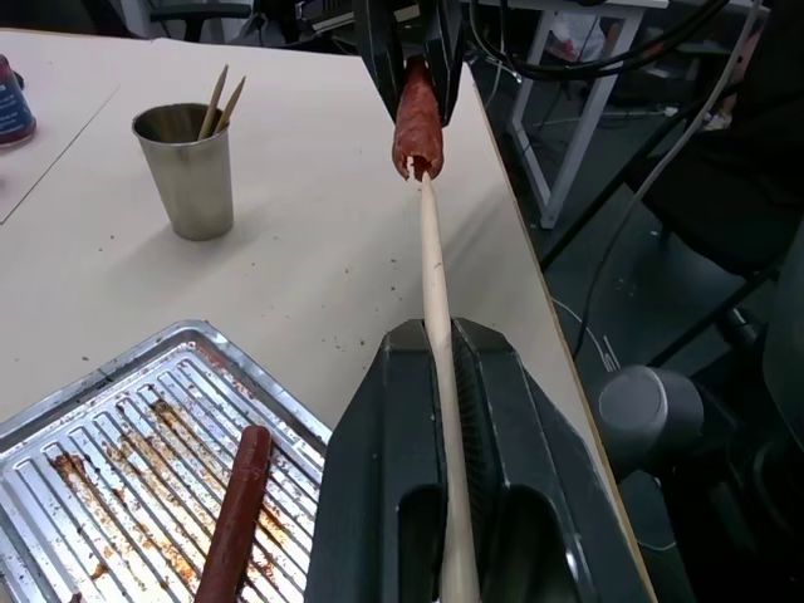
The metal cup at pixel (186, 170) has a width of 54 millimetres.
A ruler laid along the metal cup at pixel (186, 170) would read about 98 millimetres.
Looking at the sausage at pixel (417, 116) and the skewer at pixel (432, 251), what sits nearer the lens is the skewer.
